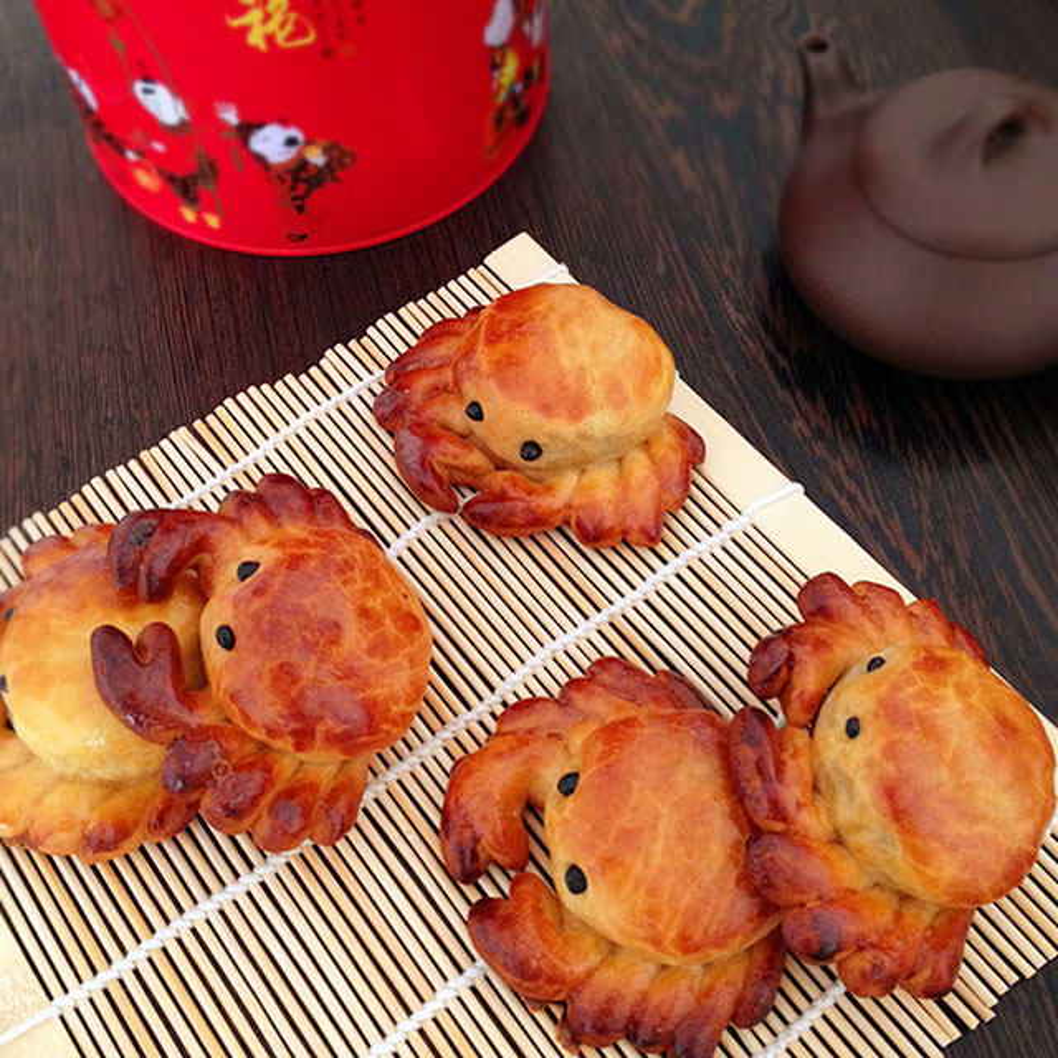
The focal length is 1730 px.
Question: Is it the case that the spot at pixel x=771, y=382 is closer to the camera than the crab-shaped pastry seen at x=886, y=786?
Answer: Nope.

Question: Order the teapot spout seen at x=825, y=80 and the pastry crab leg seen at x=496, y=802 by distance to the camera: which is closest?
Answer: The pastry crab leg.

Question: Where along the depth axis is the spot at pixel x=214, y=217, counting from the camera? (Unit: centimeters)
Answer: 55.2 centimeters.

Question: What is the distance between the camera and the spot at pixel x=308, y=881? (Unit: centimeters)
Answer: 43.4 centimeters.

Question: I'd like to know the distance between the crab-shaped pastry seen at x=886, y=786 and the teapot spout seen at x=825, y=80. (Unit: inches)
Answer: 9.4 inches.

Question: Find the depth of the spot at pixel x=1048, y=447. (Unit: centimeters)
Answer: 52.0 centimeters.

